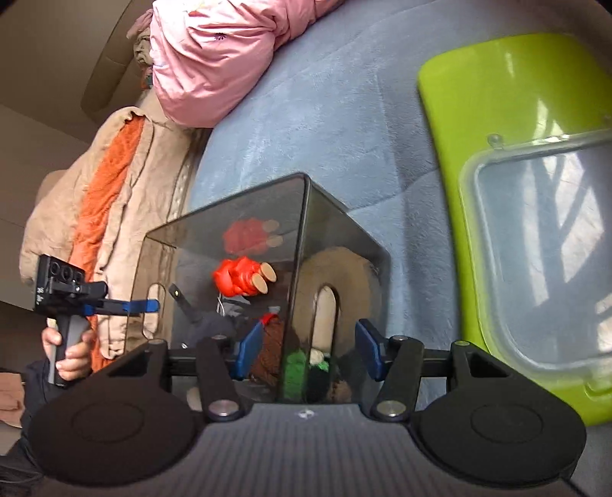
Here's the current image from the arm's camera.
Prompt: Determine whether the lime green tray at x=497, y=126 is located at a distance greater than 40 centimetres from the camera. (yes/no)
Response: No.

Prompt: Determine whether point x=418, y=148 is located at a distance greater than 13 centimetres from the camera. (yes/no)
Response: Yes.

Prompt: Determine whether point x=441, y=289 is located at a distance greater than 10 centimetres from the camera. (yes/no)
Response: Yes.

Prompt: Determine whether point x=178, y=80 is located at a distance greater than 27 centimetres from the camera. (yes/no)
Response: Yes.

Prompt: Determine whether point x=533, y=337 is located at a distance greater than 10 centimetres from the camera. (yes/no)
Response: Yes.

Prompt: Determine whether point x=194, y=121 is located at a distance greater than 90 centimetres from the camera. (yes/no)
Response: No.

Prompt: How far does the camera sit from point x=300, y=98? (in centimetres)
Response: 44.6 centimetres.

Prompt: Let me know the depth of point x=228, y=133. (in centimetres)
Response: 59.5 centimetres.

